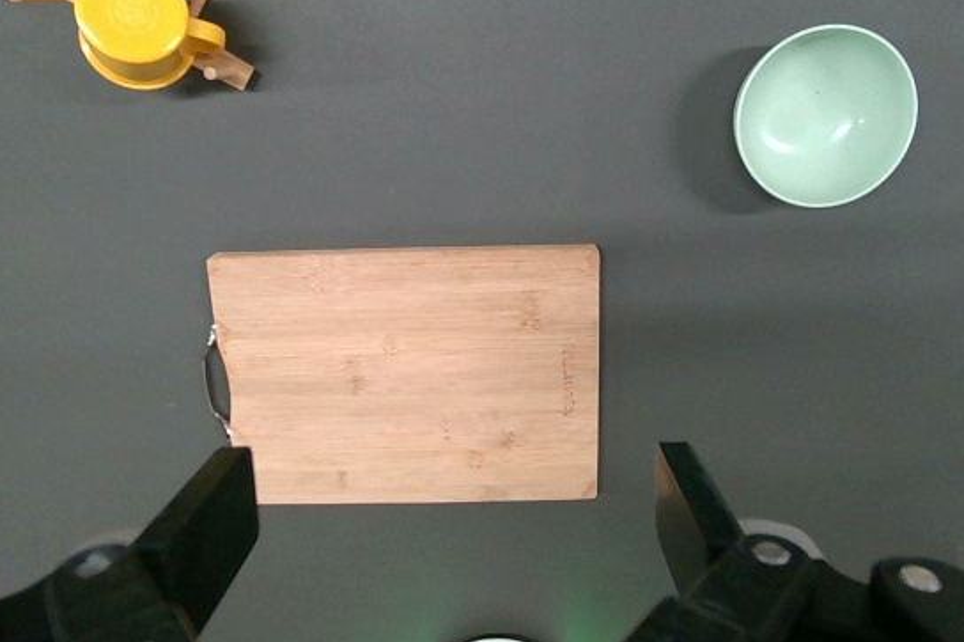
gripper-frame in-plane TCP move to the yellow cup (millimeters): left by 225 and up by 162
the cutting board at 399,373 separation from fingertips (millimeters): 442
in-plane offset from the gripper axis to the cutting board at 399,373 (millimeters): left by 79 and down by 100
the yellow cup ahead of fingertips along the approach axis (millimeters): 293
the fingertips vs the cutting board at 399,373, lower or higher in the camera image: lower
